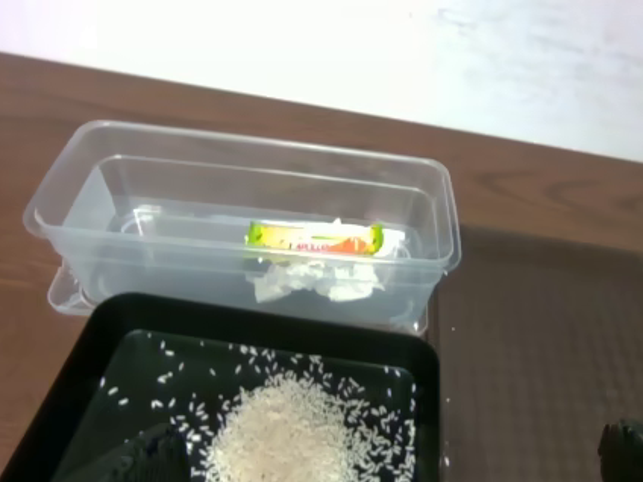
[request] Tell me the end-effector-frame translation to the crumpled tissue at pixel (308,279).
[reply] left by 6.6 centimetres, down by 10.5 centimetres, forward by 28.1 centimetres
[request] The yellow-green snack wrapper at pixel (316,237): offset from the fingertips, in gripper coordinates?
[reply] left by 7.2 centimetres, down by 10.3 centimetres, forward by 36.6 centimetres
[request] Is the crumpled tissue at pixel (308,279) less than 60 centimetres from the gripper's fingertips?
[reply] yes
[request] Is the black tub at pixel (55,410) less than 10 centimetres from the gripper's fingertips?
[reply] no
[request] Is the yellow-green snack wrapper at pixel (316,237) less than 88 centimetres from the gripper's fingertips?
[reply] yes
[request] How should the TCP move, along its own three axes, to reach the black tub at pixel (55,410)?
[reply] left by 22.9 centimetres, down by 15.7 centimetres, forward by 18.6 centimetres
